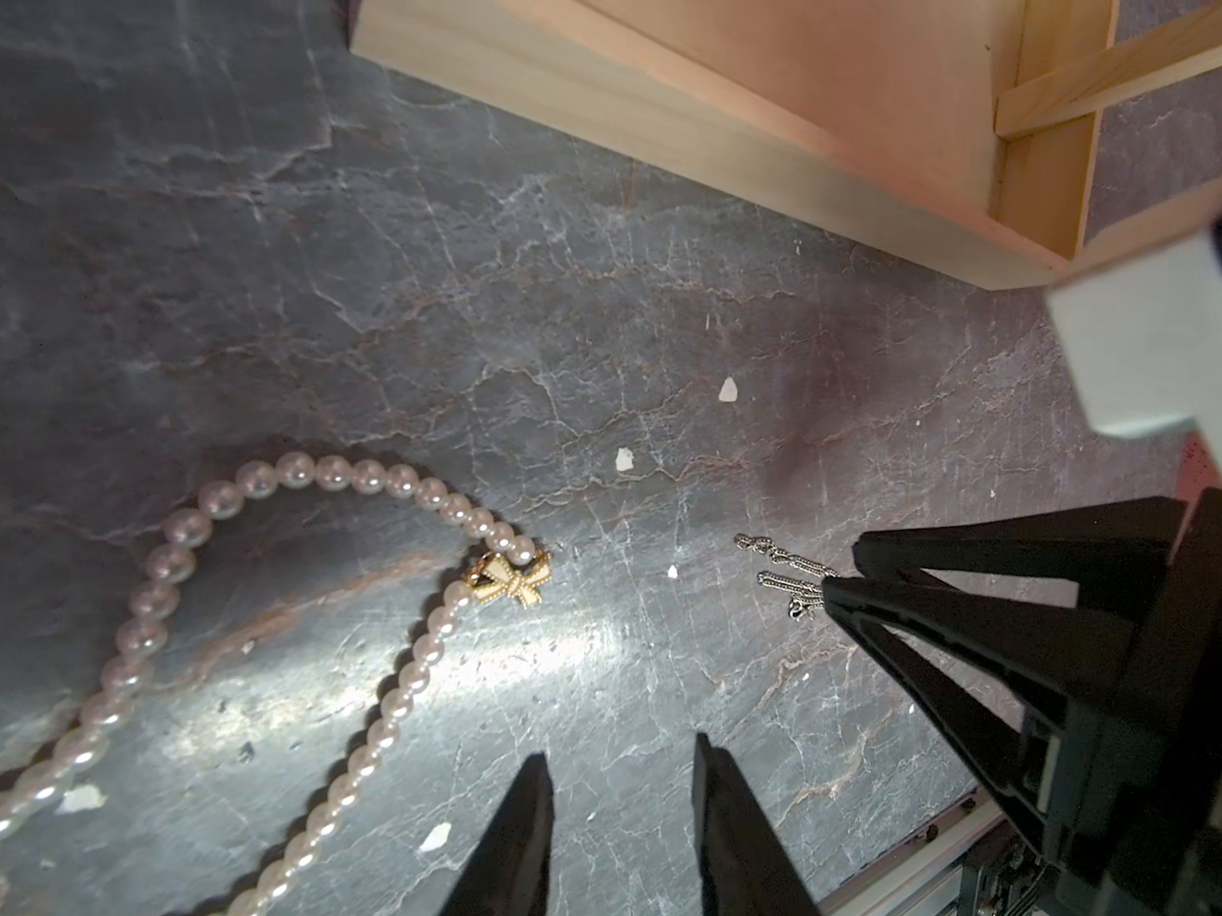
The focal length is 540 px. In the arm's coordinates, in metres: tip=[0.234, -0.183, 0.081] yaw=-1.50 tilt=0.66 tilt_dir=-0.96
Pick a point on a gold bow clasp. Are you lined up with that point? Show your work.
Gold bow clasp: pixel (512, 579)
Spot straight below the gripper: (490, 631)
Error right in the image ≈ 0.004 m
Error up in the image ≈ 0.016 m
Image right, in the arm's axes = (cos(yaw), sin(yaw)) = (cos(-1.50), sin(-1.50)) = (0.071, -0.997)
Image up, in the arm's axes = (-sin(yaw), cos(yaw)) = (0.997, 0.071)
Move = error right * image right + error up * image up = 0.004 * (0.071, -0.997) + 0.016 * (0.997, 0.071) = (0.016, -0.003) m
New position = tip + move = (0.234, -0.183) + (0.016, -0.003) = (0.250, -0.186) m
Length of the move = sqrt(0.016^2 + (-0.003)^2) = 0.016 m
Lined up (within 0.02 m)? 0.016 < 0.02, so yes
